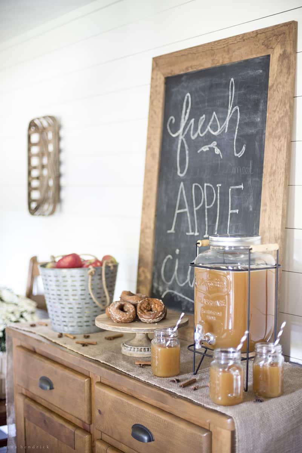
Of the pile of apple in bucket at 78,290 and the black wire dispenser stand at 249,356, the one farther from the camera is the pile of apple in bucket.
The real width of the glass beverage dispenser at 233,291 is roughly 21 centimetres.
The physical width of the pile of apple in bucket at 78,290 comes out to 27 centimetres.
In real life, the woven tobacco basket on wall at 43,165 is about 43 centimetres long.
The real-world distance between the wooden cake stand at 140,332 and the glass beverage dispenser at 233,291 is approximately 33 centimetres.
